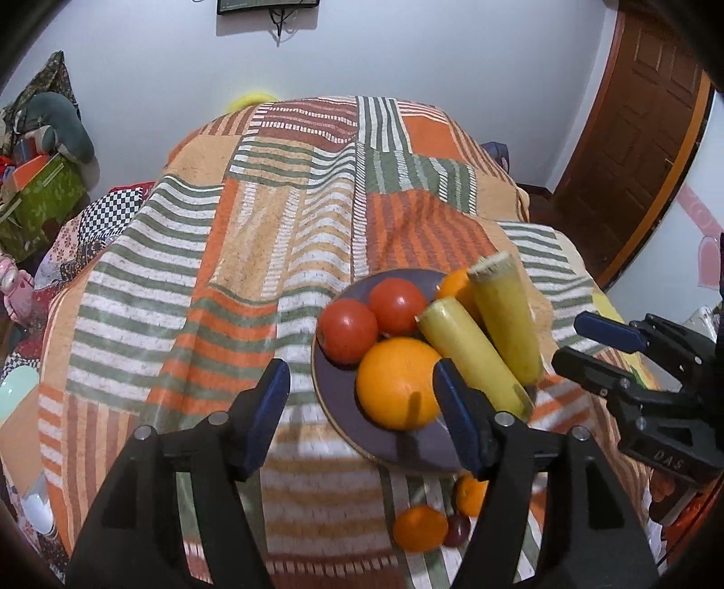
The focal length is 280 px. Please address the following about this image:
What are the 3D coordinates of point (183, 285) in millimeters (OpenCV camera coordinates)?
(-179, -7, 236)

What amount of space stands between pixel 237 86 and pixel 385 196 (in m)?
1.027

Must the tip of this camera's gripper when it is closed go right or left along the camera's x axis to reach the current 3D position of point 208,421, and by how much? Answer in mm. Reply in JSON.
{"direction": "left", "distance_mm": 48}

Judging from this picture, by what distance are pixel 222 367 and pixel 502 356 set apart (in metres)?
0.214

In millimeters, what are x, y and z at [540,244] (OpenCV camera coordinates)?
(261, -70, 346)

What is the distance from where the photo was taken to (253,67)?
2.588 ft

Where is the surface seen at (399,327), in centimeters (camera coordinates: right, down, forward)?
(2.6, 2.6, 20.0)

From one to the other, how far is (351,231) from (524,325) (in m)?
0.206

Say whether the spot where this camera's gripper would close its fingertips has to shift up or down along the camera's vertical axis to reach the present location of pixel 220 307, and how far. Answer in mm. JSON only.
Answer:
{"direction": "up", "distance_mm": 22}

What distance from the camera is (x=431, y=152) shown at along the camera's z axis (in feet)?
1.474

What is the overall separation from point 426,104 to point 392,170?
374 millimetres

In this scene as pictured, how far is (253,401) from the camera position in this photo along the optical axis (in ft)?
0.275

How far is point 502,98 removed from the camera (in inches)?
44.86

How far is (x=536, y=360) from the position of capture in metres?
0.177

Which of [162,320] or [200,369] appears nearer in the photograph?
[200,369]

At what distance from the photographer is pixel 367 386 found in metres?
0.163

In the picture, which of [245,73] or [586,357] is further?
[245,73]

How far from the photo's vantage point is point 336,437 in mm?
168

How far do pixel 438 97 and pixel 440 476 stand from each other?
1.482 meters

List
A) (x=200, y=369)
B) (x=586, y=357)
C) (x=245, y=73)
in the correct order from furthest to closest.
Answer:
(x=245, y=73)
(x=200, y=369)
(x=586, y=357)

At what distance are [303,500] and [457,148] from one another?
23.69 inches

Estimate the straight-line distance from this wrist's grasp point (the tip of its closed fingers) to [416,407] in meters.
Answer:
0.054

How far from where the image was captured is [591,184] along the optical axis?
1.343 meters

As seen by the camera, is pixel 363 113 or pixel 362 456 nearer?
pixel 362 456

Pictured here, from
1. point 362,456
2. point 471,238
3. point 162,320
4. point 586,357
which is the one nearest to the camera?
point 586,357

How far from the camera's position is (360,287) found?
9.58 inches

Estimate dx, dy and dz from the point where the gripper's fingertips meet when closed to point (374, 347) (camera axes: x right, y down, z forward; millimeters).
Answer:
(8, 2, 51)
